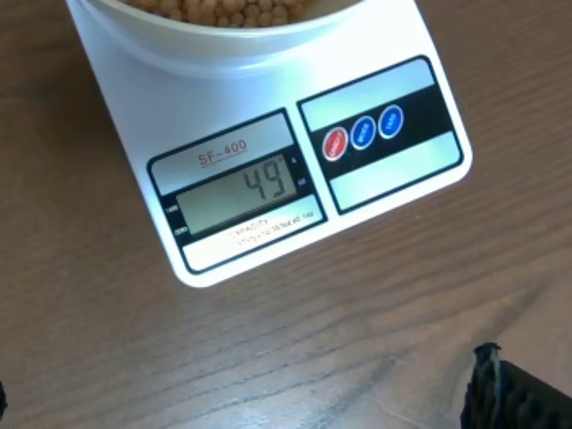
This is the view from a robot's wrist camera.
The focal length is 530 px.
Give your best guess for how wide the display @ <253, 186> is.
1.9 cm
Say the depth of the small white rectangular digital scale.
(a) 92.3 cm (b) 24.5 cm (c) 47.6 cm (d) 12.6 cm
b
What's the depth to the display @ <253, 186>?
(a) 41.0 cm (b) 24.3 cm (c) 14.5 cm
b
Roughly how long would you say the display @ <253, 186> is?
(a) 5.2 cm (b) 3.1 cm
a
